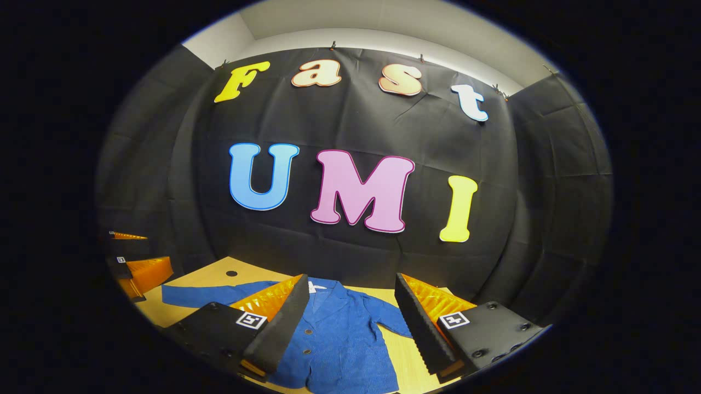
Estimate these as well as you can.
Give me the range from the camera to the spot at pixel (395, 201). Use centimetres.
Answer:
Roughly 61.3 cm.
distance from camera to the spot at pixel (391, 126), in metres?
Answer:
Estimated at 0.598 m.
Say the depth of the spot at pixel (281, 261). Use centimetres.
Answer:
Estimated at 68.2 cm.
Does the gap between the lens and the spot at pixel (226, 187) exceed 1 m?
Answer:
no
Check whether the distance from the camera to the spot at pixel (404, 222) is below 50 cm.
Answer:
no
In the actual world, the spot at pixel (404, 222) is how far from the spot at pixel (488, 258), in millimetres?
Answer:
Roughly 545 mm in a straight line.
